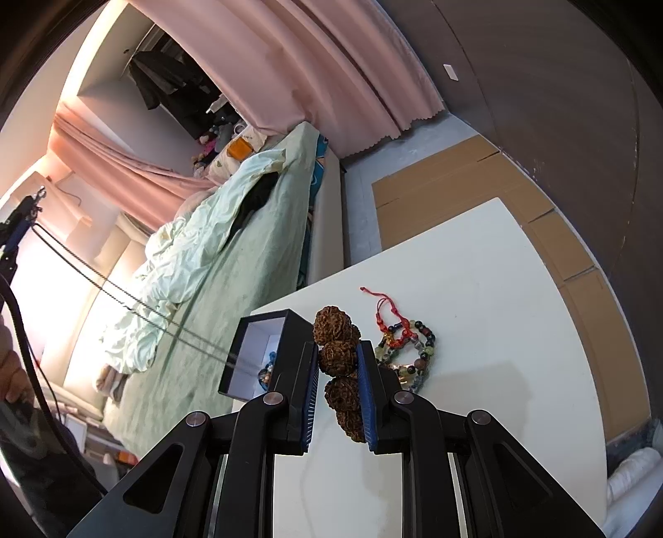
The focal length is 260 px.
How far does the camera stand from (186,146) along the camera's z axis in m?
1.948

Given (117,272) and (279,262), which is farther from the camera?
(117,272)

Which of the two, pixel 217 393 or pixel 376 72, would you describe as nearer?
pixel 217 393

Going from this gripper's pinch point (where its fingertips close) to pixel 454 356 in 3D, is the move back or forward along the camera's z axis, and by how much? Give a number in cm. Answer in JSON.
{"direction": "forward", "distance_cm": 7.7}

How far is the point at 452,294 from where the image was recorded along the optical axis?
240mm

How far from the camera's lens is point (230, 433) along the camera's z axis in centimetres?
6.3

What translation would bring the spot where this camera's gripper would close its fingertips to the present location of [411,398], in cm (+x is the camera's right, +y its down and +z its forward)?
(2.4, 0.0, -5.5)

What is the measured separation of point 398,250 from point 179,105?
2.232 metres

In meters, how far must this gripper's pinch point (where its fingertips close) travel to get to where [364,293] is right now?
0.195

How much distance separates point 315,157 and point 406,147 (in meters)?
0.588

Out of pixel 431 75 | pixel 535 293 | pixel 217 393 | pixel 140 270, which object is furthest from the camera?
pixel 140 270

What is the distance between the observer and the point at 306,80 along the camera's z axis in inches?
43.95

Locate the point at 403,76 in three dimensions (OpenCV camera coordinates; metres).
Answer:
(0.390, -1.191, 1.055)

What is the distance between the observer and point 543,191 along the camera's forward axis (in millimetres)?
644

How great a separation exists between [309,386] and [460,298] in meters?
0.197

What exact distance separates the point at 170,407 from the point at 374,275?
22.46 inches

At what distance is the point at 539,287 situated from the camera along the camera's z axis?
178mm

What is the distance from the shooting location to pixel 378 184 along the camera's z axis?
1294 millimetres

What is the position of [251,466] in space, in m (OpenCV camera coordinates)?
(-0.020, 0.044, 0.048)

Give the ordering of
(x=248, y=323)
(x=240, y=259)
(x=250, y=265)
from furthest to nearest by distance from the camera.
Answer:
1. (x=240, y=259)
2. (x=250, y=265)
3. (x=248, y=323)

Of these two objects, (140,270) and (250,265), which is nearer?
(250,265)

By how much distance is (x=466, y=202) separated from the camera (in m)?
0.857

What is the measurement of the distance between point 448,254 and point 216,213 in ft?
3.604

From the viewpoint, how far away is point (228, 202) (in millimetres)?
815

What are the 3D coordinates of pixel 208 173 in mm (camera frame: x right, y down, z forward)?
(-1011, -887, 1714)

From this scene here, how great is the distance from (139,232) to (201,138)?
1.138 meters

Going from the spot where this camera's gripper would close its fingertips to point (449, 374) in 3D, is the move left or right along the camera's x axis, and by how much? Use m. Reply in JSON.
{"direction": "right", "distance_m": 0.100}
